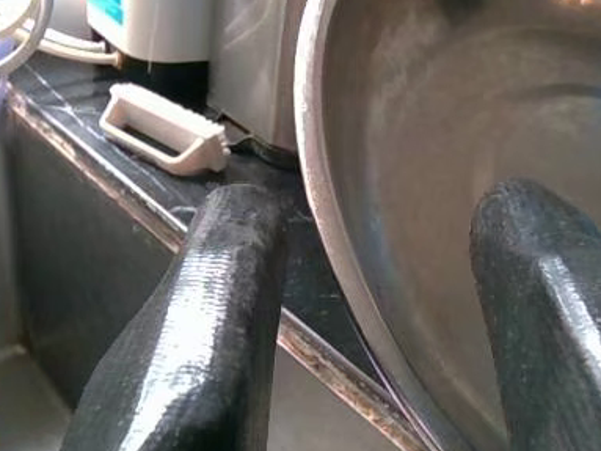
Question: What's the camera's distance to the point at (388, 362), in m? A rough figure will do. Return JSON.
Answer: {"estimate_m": 0.09}

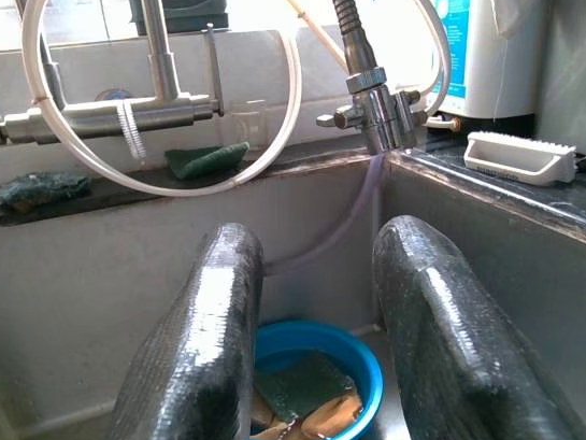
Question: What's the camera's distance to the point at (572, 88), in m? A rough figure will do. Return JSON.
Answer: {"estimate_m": 0.32}

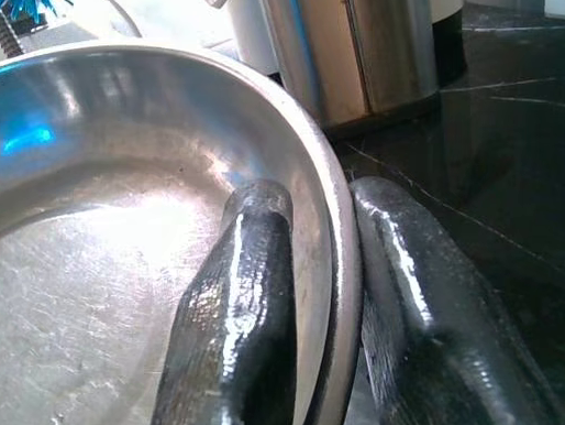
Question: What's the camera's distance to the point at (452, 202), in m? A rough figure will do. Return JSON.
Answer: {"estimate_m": 0.21}

